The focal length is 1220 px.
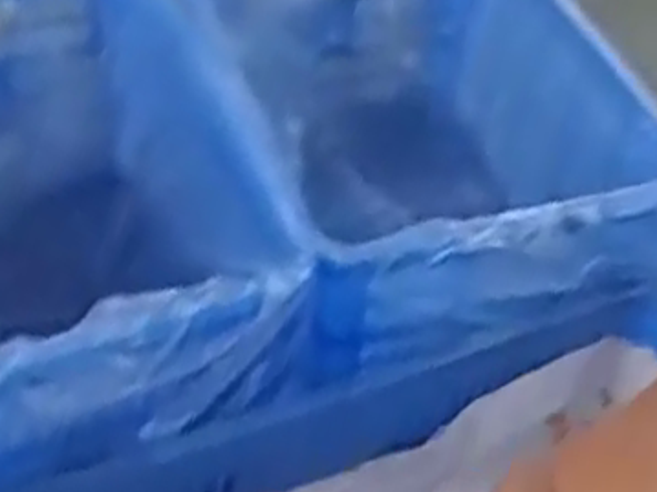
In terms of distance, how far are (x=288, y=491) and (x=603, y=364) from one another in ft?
0.907

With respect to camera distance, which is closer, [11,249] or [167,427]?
[167,427]

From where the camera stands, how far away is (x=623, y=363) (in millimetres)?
1002

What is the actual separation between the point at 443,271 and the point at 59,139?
1.662 ft

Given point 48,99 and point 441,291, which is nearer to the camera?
point 441,291

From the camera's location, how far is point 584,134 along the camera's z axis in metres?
1.142

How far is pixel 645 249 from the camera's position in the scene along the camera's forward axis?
961mm

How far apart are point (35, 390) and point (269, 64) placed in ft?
1.891

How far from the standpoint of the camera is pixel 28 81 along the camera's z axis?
1.215 m

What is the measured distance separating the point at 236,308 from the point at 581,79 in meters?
0.445

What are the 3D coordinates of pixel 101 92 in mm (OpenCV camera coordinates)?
(-226, -153, 1223)

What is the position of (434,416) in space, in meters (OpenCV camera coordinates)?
(0.084, 0.134, 0.957)

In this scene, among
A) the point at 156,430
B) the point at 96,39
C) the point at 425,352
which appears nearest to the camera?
the point at 156,430

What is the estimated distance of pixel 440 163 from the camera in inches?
48.54

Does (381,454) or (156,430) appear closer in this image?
(156,430)

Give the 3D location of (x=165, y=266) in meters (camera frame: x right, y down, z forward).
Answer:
(-0.142, 0.018, 1.072)

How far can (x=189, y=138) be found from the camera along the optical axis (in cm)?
121.8

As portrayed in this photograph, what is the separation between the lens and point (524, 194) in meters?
1.210

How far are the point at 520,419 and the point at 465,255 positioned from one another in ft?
0.565

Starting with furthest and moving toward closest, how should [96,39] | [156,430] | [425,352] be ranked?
[96,39]
[425,352]
[156,430]

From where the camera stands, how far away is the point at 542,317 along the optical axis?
0.963 m

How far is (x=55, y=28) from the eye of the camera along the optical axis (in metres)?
1.198

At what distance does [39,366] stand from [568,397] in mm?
443
